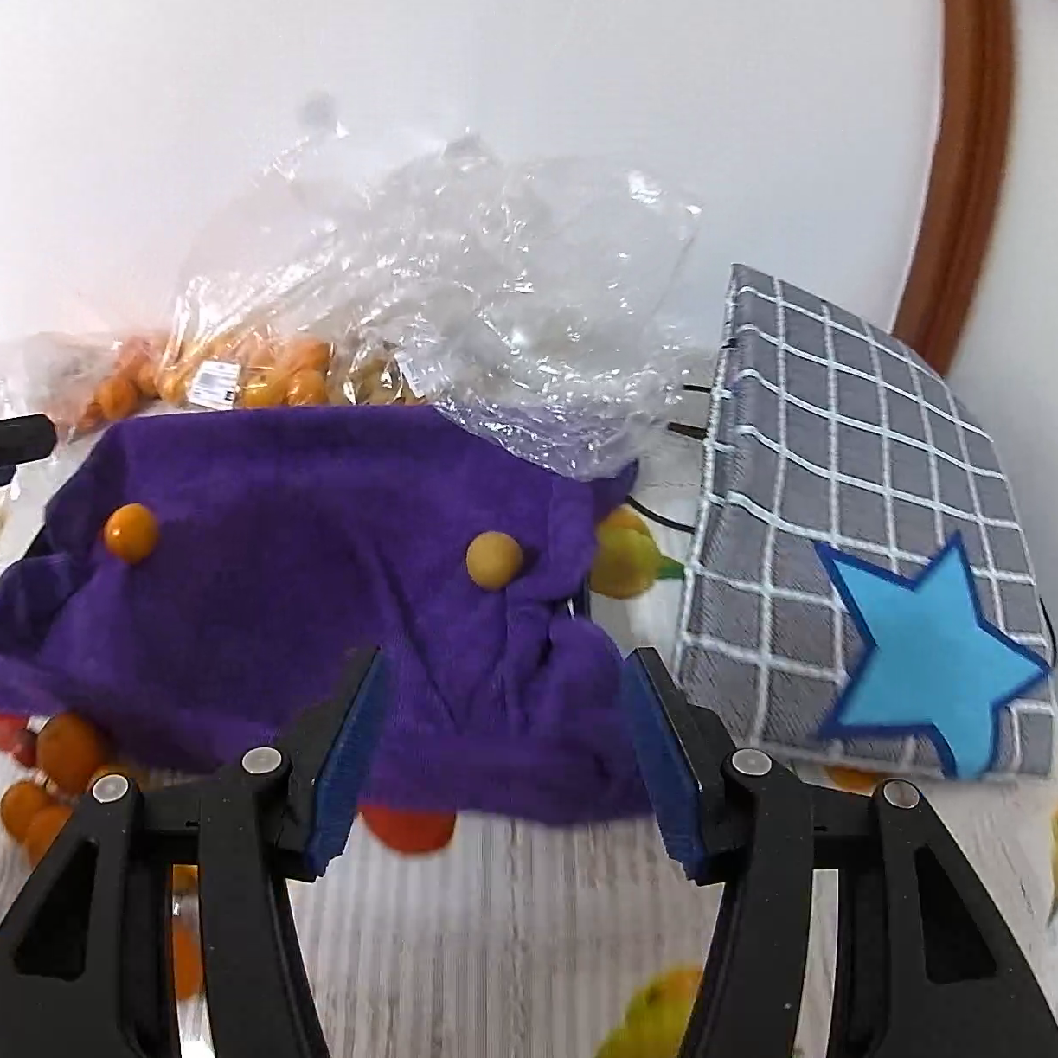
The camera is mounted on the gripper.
The brownish-yellow round fruit at 493,555 is approximately 0.027 metres in width.
A straight line from the purple terry towel at 320,532 to the blue star at 935,669 would be 0.336 metres long.
